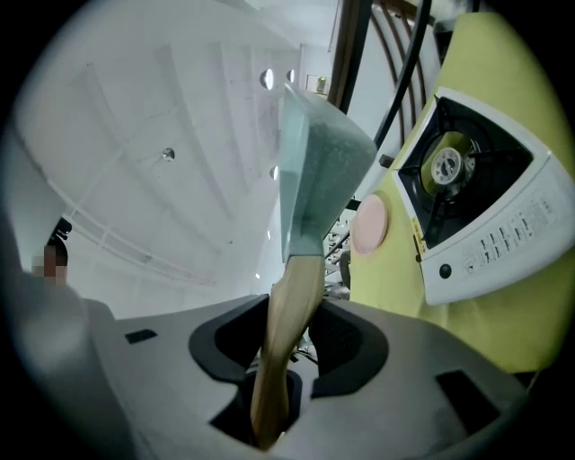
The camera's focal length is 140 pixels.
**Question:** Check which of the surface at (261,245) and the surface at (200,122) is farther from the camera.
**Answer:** The surface at (261,245).

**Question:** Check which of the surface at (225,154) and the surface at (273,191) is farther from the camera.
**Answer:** The surface at (273,191).

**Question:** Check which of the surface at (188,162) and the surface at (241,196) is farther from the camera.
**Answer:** The surface at (241,196).

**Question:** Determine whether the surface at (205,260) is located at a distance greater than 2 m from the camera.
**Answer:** Yep.

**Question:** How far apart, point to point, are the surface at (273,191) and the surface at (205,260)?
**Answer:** 3.97 m.

